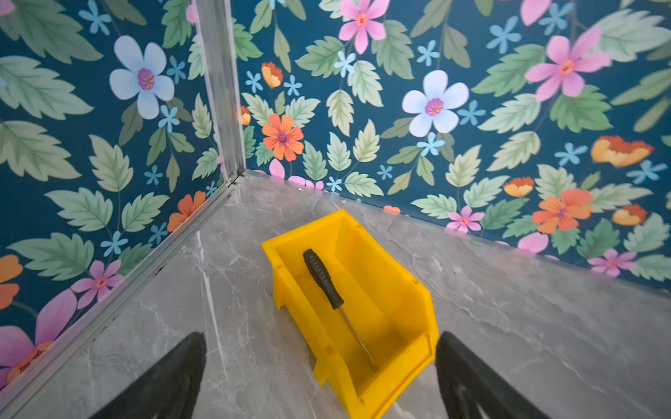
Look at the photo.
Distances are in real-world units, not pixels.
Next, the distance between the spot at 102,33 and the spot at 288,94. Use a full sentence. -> In the real scene, the spot at 102,33 and the spot at 288,94 are separated by 0.239 m, point to point.
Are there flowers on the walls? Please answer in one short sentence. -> Yes, the walls have a floral pattern.
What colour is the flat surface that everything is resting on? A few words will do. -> Grey with pale streaks
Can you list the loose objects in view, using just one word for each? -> Bin, screwdriver
